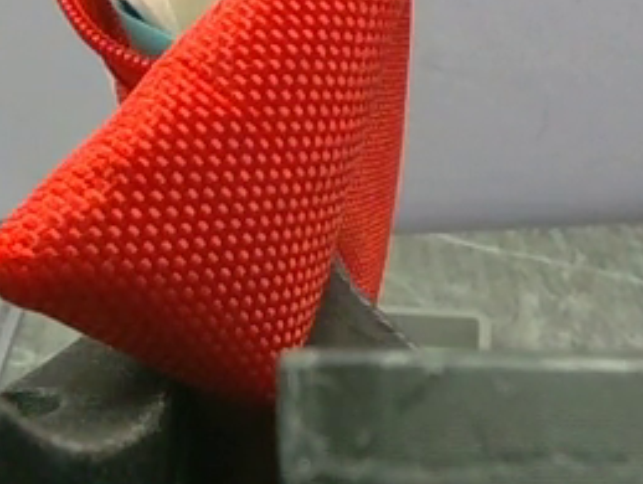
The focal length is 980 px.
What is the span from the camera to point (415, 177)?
820 mm

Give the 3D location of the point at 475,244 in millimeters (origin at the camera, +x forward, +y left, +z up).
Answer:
(816, -126, -1)

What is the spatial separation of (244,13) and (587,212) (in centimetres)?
79.7

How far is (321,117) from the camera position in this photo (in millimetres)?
84

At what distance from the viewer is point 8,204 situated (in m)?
0.864

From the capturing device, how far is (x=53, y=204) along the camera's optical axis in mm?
72

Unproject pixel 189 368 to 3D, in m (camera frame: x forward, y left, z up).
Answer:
(0.080, 0.011, -0.010)

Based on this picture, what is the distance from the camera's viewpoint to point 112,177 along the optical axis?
7.4cm

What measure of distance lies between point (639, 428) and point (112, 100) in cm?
78.2

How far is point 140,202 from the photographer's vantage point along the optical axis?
0.244 ft

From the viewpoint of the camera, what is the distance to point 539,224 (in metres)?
0.847

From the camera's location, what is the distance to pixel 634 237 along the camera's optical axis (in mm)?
809

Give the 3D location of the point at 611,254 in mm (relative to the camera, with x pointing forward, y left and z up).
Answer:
(796, -233, -9)

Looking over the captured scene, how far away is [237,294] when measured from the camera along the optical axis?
0.079 m

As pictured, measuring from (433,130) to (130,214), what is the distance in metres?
0.726
